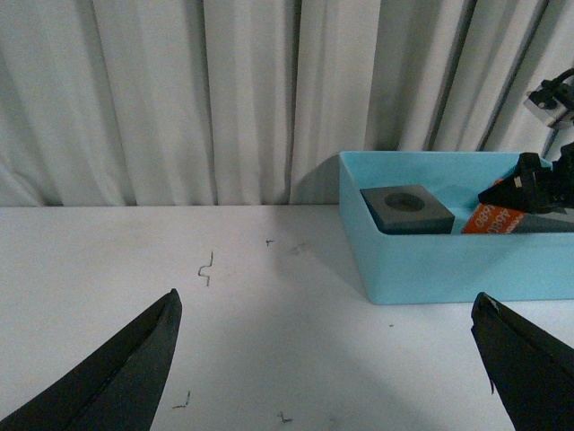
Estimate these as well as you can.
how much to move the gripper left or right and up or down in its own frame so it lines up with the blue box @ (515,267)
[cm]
Right by 23.9 cm, down by 16.7 cm
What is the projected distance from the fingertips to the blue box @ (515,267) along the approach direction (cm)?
Approximately 23.1 cm
